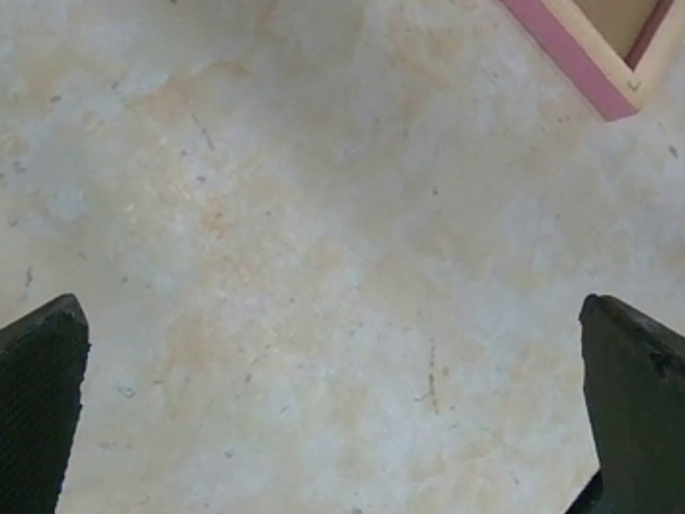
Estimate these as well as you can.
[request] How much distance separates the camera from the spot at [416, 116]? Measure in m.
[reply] 0.374 meters.
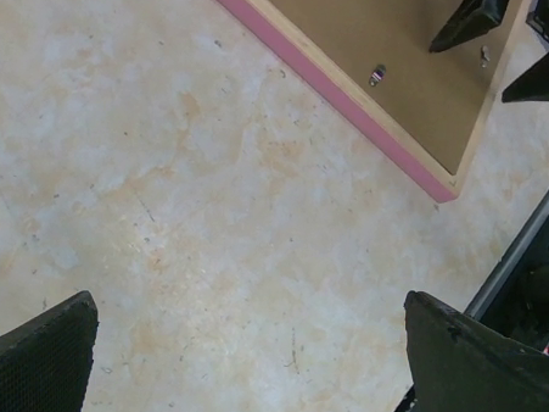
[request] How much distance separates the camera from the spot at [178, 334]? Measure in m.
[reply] 0.328 meters.
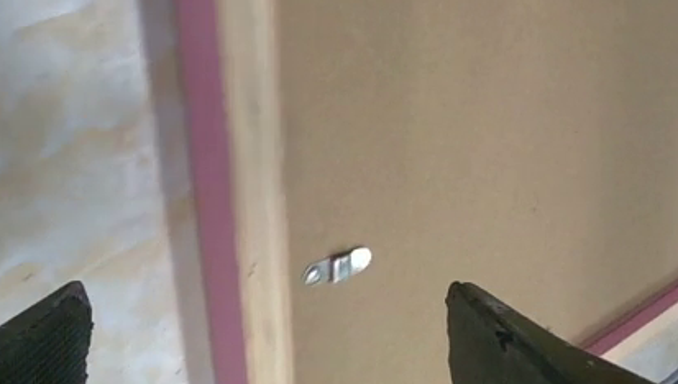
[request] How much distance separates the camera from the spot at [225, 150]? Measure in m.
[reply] 0.169 meters.
